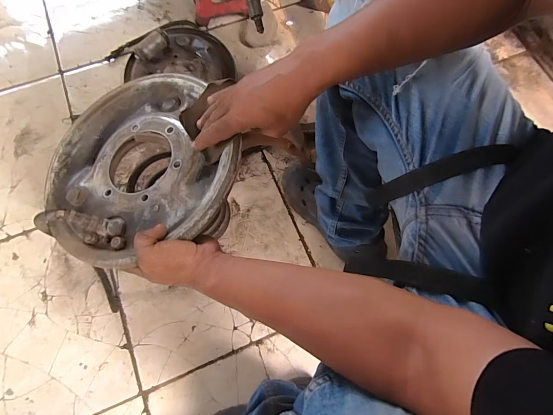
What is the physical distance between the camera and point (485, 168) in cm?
34.2

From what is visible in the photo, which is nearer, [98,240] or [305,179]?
[98,240]

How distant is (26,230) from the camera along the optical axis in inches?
26.62

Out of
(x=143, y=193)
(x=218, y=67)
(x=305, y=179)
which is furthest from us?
(x=218, y=67)

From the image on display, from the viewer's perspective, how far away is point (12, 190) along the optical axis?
703 mm

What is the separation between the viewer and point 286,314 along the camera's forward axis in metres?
0.286

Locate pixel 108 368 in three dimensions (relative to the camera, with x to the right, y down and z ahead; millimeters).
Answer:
(-327, 312, 602)

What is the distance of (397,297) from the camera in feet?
0.876

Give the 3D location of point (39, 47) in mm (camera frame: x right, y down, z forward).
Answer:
(-636, -428, 827)

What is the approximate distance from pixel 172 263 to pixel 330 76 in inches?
9.81

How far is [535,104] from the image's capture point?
79.9 cm

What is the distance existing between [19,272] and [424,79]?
82.1cm

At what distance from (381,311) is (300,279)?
0.077 m

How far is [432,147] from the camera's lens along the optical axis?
0.362 m

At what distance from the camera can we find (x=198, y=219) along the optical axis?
0.347 m

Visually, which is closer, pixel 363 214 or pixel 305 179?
pixel 363 214

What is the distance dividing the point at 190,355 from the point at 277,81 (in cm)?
54.5

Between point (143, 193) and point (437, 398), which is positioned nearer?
point (437, 398)

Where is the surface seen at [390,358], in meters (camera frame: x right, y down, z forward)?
(0.089, 0.117, 0.238)

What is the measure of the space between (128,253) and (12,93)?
0.742m

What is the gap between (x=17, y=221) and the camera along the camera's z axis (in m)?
0.682

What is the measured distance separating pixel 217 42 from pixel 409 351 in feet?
2.717

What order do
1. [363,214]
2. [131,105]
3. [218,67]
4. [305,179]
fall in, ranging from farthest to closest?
[218,67] > [305,179] > [363,214] > [131,105]
